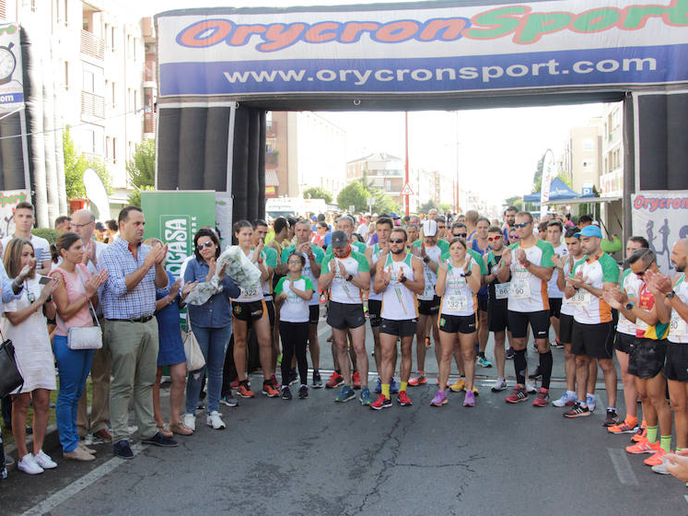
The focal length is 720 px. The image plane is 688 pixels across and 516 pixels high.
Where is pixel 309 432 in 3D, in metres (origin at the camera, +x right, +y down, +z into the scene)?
(-0.34, 1.67, 6.83)

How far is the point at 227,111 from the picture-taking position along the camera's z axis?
8.83 metres

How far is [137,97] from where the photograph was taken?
150 ft

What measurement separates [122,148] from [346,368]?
39.1 meters

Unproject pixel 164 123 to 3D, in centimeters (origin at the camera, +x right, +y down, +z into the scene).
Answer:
(-226, -170, 896)

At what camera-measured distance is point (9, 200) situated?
11.8m

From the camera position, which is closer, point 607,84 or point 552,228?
point 607,84

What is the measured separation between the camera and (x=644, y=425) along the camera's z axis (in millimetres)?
6500

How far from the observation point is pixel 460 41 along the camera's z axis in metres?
8.38

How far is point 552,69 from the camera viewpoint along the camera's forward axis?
8.24 m

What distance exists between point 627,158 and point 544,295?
6.18 feet

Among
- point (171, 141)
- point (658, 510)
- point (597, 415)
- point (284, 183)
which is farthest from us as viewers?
point (284, 183)

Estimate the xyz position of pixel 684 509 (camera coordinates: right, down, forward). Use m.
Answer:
(2.36, 1.74, 5.01)

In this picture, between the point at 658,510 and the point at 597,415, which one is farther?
the point at 597,415

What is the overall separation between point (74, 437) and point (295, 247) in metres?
3.78

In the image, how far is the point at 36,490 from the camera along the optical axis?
204 inches

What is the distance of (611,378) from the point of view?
728 centimetres

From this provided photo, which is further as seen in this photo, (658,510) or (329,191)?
(329,191)

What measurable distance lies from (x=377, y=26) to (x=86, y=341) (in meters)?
5.07

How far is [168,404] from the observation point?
25.5ft

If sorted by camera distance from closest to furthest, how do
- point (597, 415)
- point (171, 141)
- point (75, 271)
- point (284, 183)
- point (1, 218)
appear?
point (75, 271) → point (597, 415) → point (171, 141) → point (1, 218) → point (284, 183)

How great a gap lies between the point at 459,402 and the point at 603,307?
189 cm

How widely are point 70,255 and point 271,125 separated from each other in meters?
69.1
